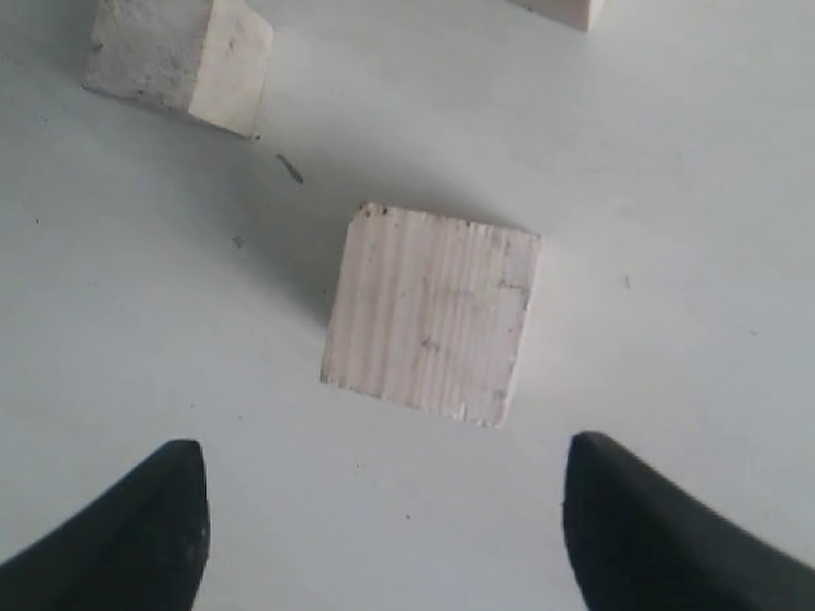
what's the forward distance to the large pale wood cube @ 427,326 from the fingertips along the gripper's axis 5.7 cm
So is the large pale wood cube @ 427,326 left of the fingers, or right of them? Right
